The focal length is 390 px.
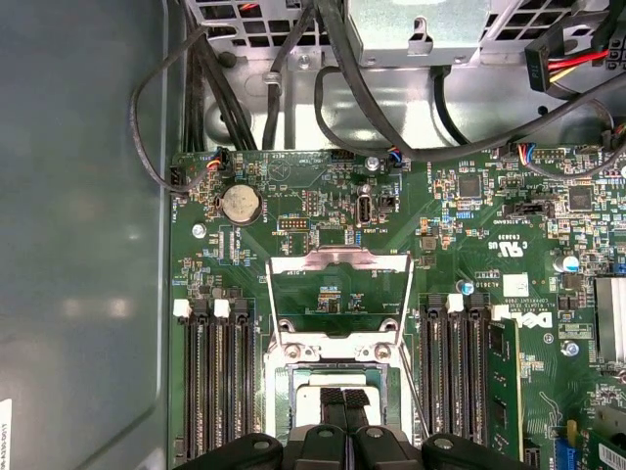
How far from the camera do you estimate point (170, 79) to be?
215mm

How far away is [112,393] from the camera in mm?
159

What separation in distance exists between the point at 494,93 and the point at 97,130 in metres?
0.209

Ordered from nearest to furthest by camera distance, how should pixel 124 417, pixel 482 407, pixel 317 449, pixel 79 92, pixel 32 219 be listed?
pixel 317 449
pixel 32 219
pixel 79 92
pixel 124 417
pixel 482 407

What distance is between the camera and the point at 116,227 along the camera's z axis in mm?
165

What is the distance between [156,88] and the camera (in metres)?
0.200

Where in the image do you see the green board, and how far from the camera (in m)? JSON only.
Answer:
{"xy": [469, 225], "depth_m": 0.206}

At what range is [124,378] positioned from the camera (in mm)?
169

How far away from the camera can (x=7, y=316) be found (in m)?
0.107

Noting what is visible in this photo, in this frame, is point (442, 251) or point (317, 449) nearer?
point (317, 449)

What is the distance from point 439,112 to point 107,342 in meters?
0.201

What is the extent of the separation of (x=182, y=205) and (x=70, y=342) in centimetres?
9.8

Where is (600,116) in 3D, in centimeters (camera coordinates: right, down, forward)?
(15.3, -6.6, 20.4)

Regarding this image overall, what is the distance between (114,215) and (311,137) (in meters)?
0.116

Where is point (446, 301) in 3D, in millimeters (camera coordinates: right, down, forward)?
(67, 30, 194)

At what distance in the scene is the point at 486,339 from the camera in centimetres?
19.5

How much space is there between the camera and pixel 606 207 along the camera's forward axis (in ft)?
0.666
